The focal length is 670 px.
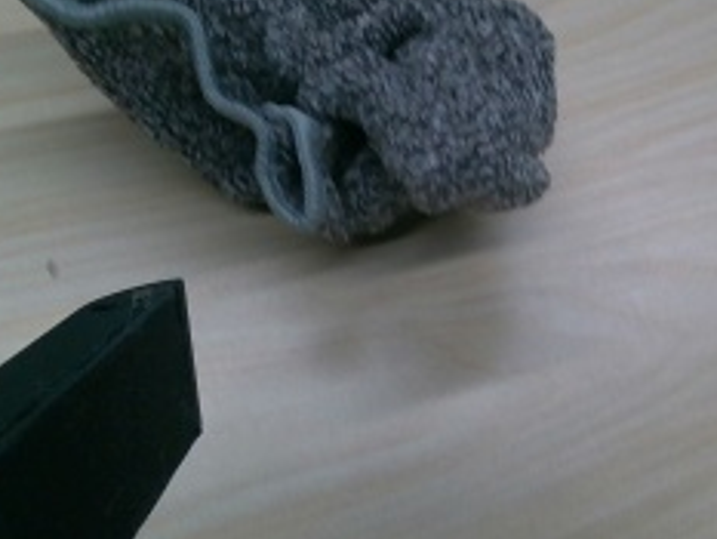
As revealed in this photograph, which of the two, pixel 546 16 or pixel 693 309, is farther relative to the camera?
pixel 546 16

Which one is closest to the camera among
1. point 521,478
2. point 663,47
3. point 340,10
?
point 521,478

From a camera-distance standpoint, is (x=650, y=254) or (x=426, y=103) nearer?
(x=426, y=103)

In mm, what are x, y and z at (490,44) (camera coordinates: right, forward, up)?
(32, 158, 54)

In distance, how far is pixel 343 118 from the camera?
0.159 metres

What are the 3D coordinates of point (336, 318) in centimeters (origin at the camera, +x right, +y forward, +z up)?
(-0.5, 17.7, -1.3)

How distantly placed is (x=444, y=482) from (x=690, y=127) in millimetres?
138

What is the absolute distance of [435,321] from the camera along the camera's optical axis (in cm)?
17.4

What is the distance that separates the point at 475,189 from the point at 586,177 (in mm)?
65

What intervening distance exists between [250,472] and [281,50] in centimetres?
9.9

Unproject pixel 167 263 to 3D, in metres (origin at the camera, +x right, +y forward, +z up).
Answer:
(-0.050, 0.190, 0.002)

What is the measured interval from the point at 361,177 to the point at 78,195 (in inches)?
3.62

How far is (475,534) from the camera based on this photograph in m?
0.145

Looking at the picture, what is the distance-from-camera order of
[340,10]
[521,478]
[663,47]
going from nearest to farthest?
[521,478], [340,10], [663,47]

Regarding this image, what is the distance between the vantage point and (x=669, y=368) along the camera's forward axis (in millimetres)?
160

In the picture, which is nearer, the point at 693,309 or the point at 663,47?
the point at 693,309

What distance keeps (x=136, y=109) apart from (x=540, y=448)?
0.133 metres

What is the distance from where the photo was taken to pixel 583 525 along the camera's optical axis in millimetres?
143

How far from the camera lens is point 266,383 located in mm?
169

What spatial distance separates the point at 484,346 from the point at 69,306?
108mm

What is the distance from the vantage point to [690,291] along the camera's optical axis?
17.1 centimetres

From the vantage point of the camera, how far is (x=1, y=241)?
0.651 feet

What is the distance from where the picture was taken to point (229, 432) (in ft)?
0.536
